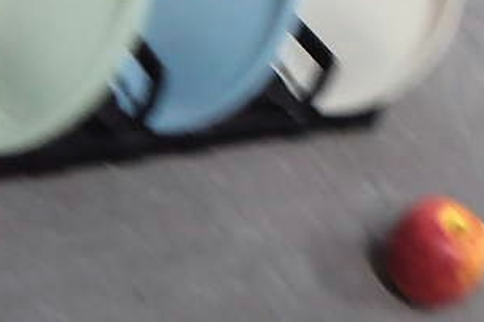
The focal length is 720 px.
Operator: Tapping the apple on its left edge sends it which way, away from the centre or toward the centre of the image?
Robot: Away from the centre.
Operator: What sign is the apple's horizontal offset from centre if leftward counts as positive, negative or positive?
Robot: Negative.
